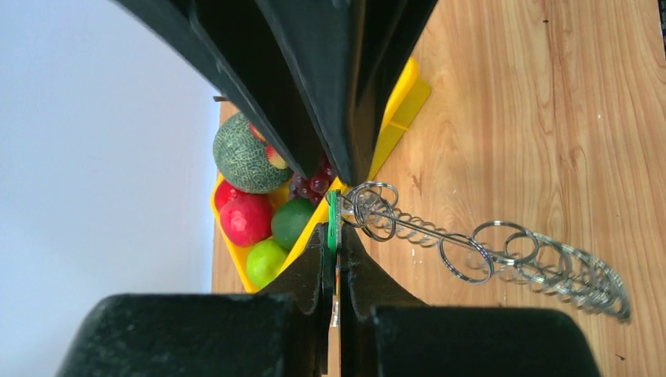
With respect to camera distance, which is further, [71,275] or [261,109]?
[71,275]

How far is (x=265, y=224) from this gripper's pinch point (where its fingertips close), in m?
0.344

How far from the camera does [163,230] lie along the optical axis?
673mm

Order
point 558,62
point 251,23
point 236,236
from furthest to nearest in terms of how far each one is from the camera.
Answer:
point 236,236 > point 558,62 > point 251,23

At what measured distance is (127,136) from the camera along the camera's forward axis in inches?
25.33

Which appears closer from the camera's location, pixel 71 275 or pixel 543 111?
pixel 543 111

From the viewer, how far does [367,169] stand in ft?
0.351

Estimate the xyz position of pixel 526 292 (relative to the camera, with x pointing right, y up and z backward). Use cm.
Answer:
(15.6, -8.4, -28.0)

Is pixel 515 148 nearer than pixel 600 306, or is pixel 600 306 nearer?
pixel 600 306

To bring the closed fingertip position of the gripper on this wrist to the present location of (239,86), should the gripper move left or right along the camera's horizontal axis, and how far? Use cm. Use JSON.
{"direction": "left", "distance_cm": 2.3}

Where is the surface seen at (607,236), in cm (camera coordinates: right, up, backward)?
(19.7, -3.2, -24.6)

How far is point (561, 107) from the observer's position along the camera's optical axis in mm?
275

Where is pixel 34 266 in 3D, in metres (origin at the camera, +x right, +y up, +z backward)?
(-0.489, -0.120, -0.538)

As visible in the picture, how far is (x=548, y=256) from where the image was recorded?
0.272m

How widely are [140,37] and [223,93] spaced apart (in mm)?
750

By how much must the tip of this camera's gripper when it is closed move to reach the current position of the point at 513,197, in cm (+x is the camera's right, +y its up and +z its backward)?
(15.4, 1.2, -14.6)

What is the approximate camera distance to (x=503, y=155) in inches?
12.02

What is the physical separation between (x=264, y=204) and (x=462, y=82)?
11.86 inches

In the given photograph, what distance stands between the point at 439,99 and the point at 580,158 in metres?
0.144

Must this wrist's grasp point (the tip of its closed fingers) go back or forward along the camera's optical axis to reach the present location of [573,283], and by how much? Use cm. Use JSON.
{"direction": "forward", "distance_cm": 10.8}

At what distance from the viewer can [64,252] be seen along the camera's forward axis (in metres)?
0.564

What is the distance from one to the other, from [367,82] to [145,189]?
692mm

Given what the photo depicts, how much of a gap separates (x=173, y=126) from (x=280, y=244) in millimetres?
424

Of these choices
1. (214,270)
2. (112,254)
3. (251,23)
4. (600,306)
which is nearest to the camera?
(251,23)

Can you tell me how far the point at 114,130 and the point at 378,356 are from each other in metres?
0.742

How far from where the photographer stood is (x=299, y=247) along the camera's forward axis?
403 millimetres

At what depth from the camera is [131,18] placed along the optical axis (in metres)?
0.666
